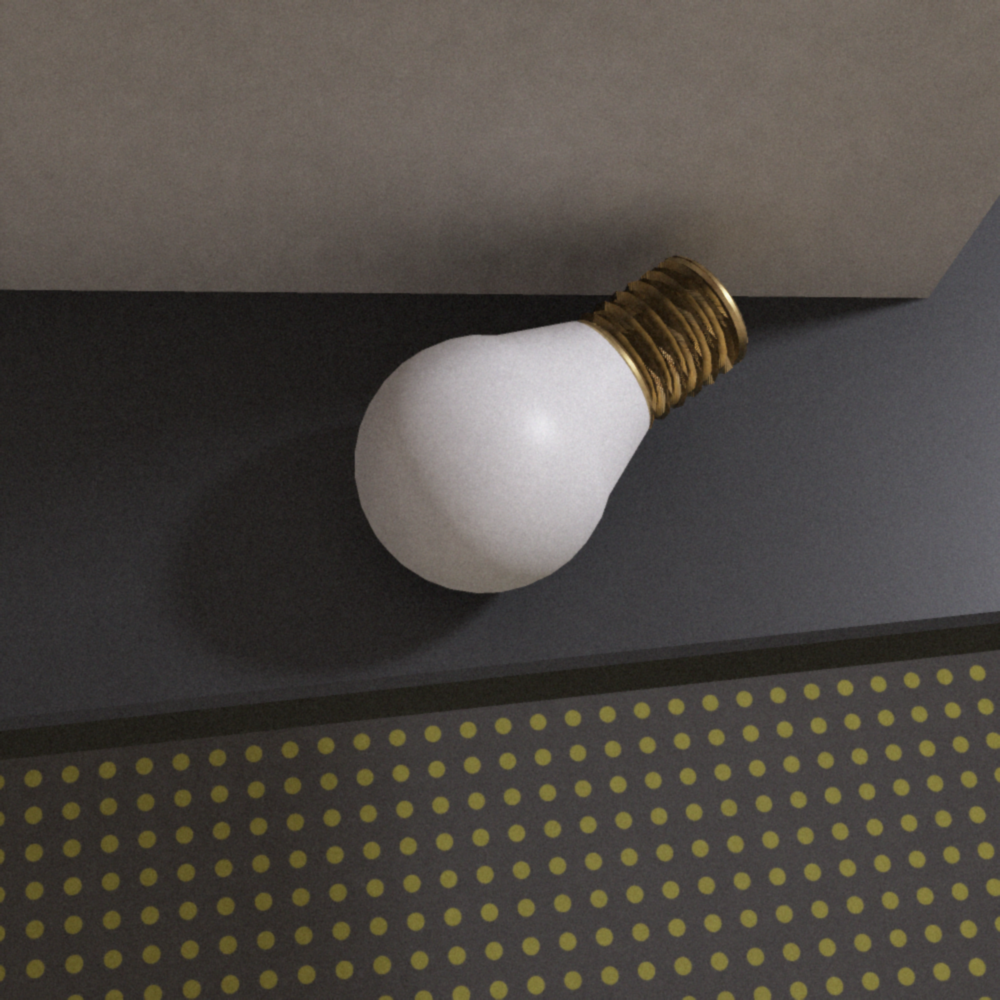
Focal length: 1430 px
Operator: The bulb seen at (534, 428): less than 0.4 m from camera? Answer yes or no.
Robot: Yes
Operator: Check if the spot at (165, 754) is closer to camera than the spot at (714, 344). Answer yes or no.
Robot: No
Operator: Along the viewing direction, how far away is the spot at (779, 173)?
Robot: About 0.269 m from the camera.
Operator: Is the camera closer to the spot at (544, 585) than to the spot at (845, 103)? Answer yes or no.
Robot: No
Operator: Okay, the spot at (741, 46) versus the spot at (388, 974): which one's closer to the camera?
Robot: The closer one is the spot at (741, 46).
